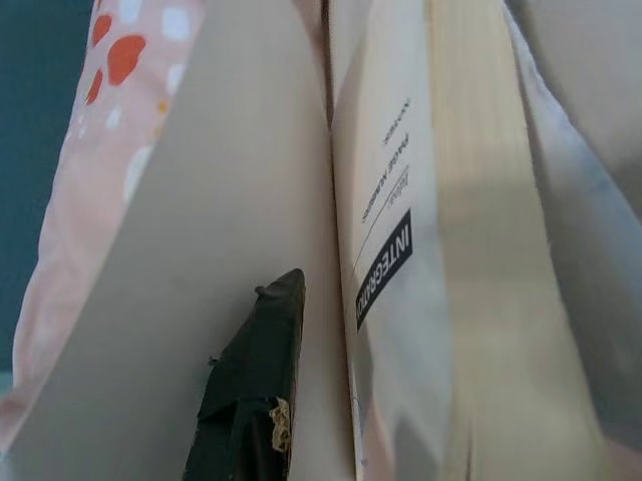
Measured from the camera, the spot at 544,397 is 2.4 inches away.
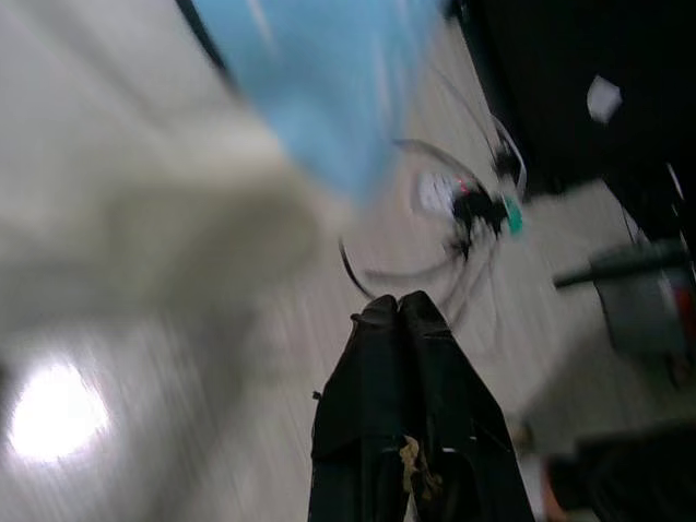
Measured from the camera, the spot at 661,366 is 36.0 inches away.
